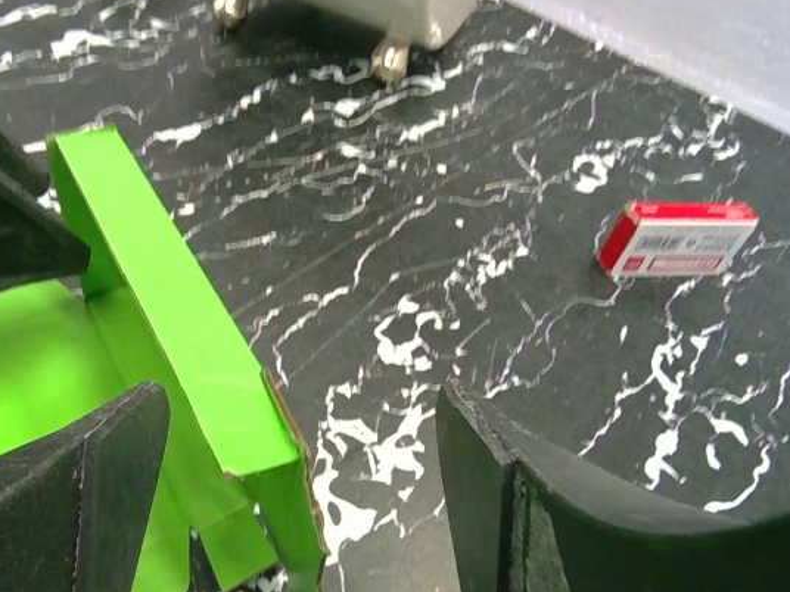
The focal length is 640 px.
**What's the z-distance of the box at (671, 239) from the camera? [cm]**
32.3 cm.

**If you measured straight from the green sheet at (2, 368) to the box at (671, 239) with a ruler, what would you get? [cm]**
31.8 cm.

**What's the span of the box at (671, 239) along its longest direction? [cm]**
7.4 cm.

